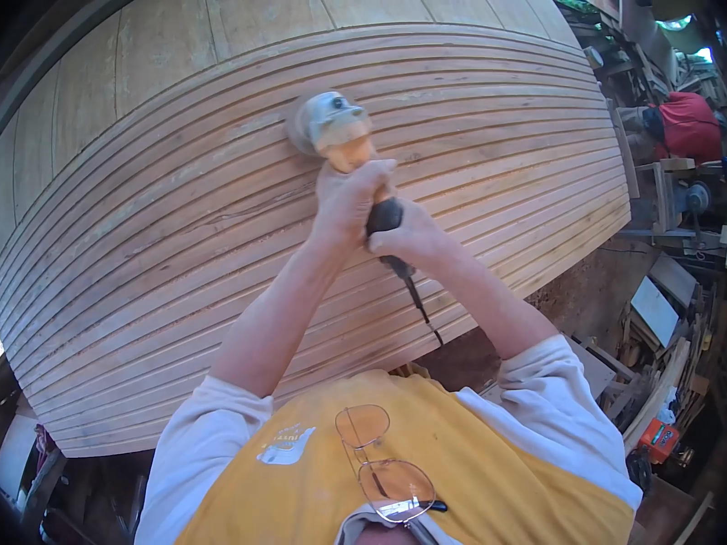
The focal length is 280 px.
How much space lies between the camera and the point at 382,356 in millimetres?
468

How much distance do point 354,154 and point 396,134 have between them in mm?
147

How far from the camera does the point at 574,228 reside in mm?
534

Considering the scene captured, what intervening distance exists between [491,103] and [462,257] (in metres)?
0.369

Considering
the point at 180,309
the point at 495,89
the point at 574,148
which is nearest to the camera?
the point at 180,309

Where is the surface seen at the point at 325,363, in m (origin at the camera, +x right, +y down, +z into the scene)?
(-0.065, 0.153, 0.449)

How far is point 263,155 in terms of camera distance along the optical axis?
37.1 centimetres

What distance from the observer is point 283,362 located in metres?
0.321

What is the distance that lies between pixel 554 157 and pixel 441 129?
307mm

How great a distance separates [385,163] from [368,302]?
230mm

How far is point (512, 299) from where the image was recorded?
0.980ft

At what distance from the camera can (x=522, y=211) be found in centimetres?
49.1

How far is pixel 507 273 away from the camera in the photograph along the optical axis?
1.665ft

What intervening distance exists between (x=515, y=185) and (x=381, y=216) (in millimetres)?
333

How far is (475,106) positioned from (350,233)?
0.374 m

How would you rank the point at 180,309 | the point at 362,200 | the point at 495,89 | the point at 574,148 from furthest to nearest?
the point at 574,148
the point at 495,89
the point at 180,309
the point at 362,200

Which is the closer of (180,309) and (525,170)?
(180,309)

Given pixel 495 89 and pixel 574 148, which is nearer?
pixel 495 89

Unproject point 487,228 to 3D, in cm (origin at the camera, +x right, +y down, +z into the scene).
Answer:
(23.1, -8.3, 48.1)

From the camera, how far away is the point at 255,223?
39.1 centimetres

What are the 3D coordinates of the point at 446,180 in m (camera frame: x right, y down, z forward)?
(0.141, -0.159, 0.447)

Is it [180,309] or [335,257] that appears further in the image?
[180,309]

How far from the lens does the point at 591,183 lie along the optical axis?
0.531 meters
